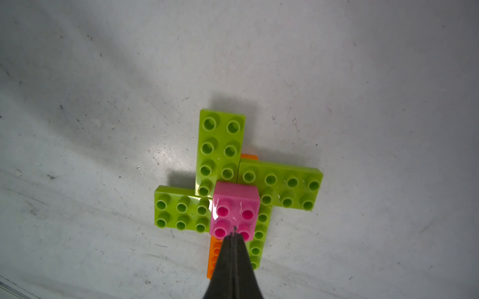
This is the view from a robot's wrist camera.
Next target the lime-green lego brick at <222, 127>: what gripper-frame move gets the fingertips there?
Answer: 1.0 cm left, 5.0 cm up, 4.6 cm forward
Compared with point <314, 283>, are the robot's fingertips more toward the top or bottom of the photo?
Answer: top
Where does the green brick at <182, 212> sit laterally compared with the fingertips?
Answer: 4.2 cm left
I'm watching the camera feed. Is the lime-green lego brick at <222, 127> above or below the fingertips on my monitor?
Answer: above
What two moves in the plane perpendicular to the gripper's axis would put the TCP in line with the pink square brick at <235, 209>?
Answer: 0.1 cm left, 0.4 cm up
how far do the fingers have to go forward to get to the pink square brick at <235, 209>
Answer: 2.2 cm
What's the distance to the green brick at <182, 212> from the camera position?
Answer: 13.0 cm
